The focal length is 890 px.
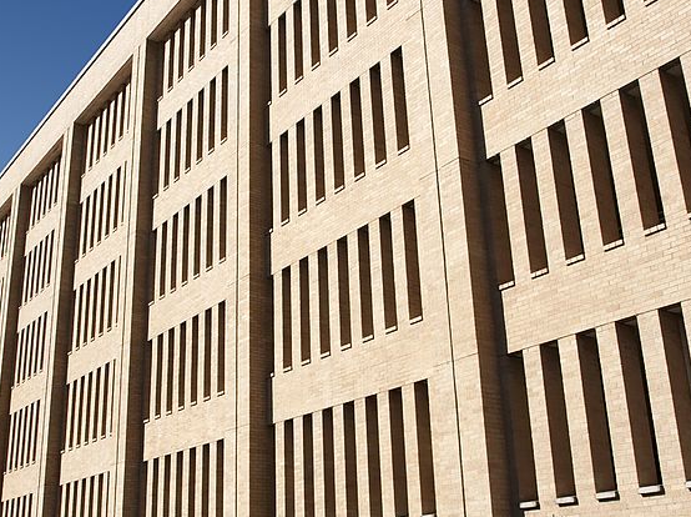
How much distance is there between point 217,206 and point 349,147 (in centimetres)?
706

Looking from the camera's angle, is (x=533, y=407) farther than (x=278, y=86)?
No

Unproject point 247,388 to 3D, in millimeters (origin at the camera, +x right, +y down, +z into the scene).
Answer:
(-2786, 3705, 24977)

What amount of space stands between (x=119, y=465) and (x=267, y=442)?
8627 millimetres

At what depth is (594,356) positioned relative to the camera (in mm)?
17098

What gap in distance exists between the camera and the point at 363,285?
22.3m

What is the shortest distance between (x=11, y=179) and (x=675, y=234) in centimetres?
4186

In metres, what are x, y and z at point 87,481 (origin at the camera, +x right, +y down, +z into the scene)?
(-10.05, 8.69, 33.81)

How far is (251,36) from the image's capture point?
2916 cm

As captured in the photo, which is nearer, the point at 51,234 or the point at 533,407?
the point at 533,407

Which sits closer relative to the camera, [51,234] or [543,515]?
[543,515]

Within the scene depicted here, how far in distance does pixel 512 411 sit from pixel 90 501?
2117 centimetres

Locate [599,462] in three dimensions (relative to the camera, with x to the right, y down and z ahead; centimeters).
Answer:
(458, 370, 1626)

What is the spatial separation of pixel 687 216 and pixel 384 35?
34.4ft

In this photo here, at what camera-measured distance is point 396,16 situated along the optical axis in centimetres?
2310

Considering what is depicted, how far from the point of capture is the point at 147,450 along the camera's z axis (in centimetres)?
3035

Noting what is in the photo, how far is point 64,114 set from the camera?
43.7m

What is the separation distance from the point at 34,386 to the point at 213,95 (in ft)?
59.7

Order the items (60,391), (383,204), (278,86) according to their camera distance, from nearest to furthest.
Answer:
1. (383,204)
2. (278,86)
3. (60,391)

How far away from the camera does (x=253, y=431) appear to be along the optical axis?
24.6 meters

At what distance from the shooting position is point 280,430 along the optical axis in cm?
2416

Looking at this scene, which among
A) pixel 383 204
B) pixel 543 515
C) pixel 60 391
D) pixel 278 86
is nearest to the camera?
pixel 543 515

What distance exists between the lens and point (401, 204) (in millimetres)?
21402
